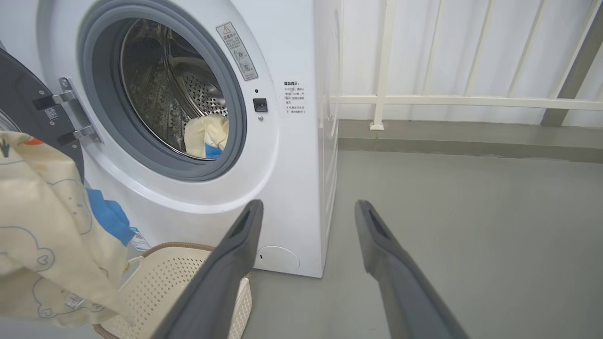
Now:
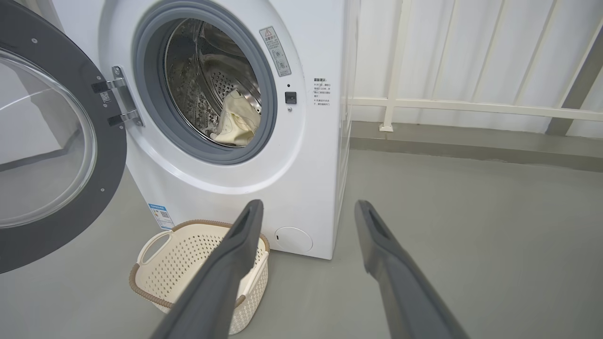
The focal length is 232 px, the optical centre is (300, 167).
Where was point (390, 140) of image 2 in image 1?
[381, 139]
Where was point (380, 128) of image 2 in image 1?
[371, 126]
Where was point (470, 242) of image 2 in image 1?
[470, 248]
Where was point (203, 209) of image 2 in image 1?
[178, 229]
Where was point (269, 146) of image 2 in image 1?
[242, 159]
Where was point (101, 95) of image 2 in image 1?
[47, 111]
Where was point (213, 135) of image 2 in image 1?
[184, 147]
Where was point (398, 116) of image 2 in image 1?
[388, 113]
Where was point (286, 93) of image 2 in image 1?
[255, 100]
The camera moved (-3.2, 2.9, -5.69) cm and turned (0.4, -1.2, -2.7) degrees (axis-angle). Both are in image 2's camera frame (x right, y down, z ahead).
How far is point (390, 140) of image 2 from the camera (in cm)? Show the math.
Match in image 1: (381, 139)
Lens distortion: small
Corrected for the turn = (381, 139) rotated by (-0.4, 1.2, 2.7) degrees = (388, 144)
Disparity in y = 144 - 140 = 4 px, too small to triangulate
Depth by eye: about 114.2 cm
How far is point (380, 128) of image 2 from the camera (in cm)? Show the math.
Match in image 1: (371, 126)
Lens distortion: small
Corrected for the turn = (371, 126) rotated by (-0.4, 1.2, 2.7) degrees = (378, 131)
Disparity in y = 131 - 128 = 3 px, too small to triangulate
Depth by eye: about 119.8 cm
